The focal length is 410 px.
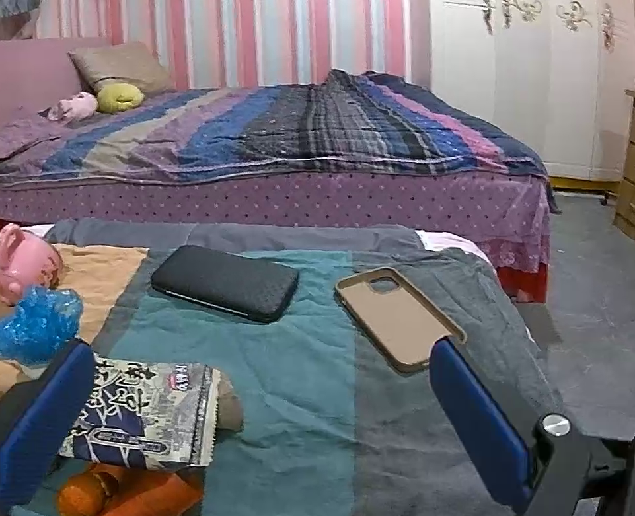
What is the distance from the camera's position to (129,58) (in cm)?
234.6

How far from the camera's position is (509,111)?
6.942 ft

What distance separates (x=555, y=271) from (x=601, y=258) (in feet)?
1.148

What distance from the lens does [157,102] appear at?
76.69 inches

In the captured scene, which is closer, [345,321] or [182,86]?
[345,321]

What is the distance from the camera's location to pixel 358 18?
2445mm

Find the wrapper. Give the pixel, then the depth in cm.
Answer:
[139, 413], 22.9 cm

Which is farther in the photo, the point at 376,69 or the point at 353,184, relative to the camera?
the point at 376,69

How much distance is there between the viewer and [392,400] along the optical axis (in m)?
0.302

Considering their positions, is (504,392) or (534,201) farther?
(534,201)

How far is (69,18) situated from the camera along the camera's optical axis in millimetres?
2024

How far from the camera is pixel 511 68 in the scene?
199.7 cm

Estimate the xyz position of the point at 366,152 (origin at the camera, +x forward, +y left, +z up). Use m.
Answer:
(0.972, -0.123, 0.254)

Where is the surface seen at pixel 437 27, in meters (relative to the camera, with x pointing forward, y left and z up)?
(1.932, -0.708, 1.244)

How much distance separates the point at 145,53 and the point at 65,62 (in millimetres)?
669

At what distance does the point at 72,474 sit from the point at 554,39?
2.728 metres

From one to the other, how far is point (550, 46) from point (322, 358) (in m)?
2.494

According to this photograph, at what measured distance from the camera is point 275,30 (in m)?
2.498
